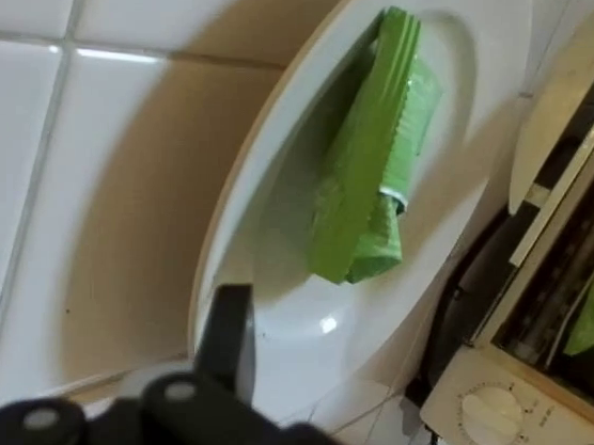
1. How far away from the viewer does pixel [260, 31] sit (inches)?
Roughly 9.1 inches from the viewpoint.
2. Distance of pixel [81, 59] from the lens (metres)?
Its depth is about 0.184 metres.
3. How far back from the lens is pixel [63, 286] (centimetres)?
It's 21.7 centimetres away.
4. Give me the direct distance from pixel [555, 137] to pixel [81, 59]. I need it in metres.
I'd say 0.258 metres.
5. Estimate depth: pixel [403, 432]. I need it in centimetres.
Its depth is about 57.7 centimetres.
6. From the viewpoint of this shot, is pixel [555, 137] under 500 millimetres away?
Yes.
